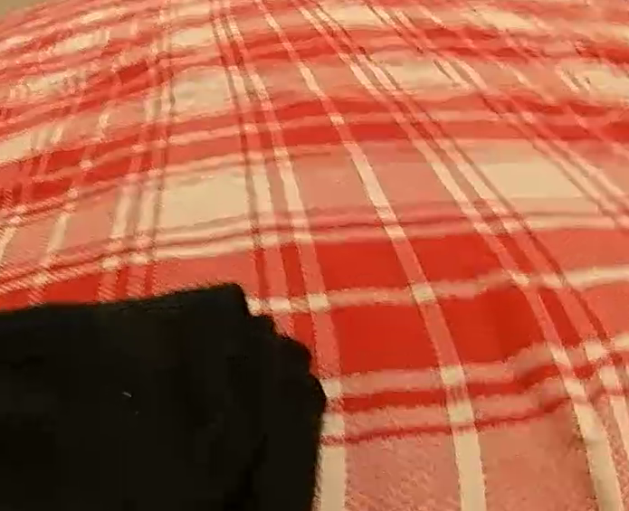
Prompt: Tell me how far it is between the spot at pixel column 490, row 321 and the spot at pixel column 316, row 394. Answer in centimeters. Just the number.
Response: 6.8

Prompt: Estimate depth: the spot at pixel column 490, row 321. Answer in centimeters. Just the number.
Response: 18.7

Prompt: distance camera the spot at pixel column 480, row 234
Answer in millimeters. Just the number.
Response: 231

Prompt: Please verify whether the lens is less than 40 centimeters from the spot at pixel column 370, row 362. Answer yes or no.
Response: yes

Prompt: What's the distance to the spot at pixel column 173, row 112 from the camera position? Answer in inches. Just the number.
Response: 15.4

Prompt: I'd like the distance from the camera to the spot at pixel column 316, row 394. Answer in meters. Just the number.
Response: 0.165

